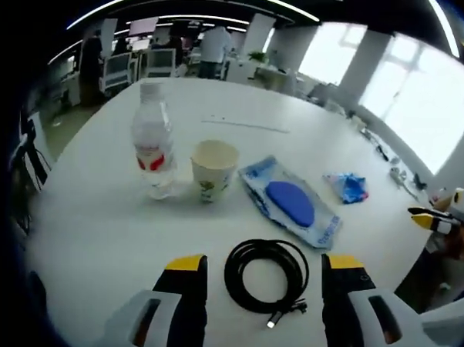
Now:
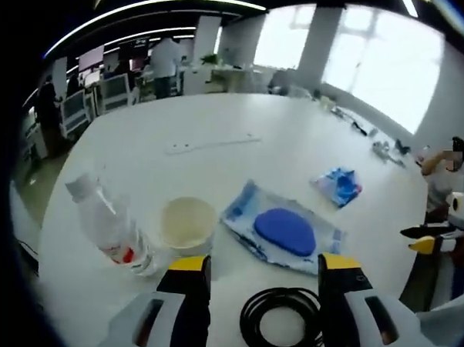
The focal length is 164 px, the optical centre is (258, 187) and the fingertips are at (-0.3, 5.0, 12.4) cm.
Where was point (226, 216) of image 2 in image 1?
[245, 172]
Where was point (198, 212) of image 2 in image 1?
[225, 150]
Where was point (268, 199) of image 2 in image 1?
[283, 173]
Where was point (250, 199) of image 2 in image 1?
[268, 168]
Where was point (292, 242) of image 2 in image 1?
[294, 212]
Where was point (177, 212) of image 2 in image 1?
[207, 147]
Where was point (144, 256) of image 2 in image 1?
[169, 174]
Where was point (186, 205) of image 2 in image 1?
[218, 146]
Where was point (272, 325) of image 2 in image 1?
[254, 274]
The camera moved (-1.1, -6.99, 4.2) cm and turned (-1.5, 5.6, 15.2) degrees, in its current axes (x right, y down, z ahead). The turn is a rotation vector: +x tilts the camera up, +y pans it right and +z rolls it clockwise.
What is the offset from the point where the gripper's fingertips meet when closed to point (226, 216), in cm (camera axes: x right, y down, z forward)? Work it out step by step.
Match in image 1: (245, 172)
Lens distortion: small
Corrected for the turn = (245, 172) rotated by (1.5, -5.6, -15.2) degrees = (225, 174)
Disparity in y = 174 − 216 = -42 px
Pixels from centre = 174 − 187 = -13 px
Depth = (focal length × move down − pixels from centre × move ahead) ÷ disparity = (164 × (-6.99) − (-13) × 4.2) ÷ (-42) = (-1146.36 − (-54.6)) ÷ (-42) = -1091.76 ÷ (-42) = 26.0 cm
Right of the camera ≈ -5.3 cm
Down from the camera ≈ 4.7 cm
From the fingertips = (right, down, depth) − fingertips = (-5.3, 4.7, 26.0) − (-0.3, 5.0, 12.4) = (-5.0, -0.3, 13.6) cm
Between the fingers? no
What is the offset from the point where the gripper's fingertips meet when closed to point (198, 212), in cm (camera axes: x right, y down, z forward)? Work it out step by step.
Match in image 1: (225, 150)
Lens distortion: small
Corrected for the turn = (225, 150) rotated by (1.5, -5.6, -15.2) degrees = (198, 157)
Disparity in y = 157 − 212 = -55 px
Pixels from centre = 157 − 187 = -30 px
Depth = (focal length × move down − pixels from centre × move ahead) ÷ disparity = (164 × (-6.99) − (-30) × 4.2) ÷ (-55) = (-1146.36 − (-126)) ÷ (-55) = -1020.36 ÷ (-55) = 18.6 cm
Right of the camera ≈ -7.2 cm
Down from the camera ≈ 3.0 cm
From the fingertips = (right, down, depth) − fingertips = (-7.2, 3.0, 18.6) − (-0.3, 5.0, 12.4) = (-6.9, -2.0, 6.2) cm
Between the fingers? no
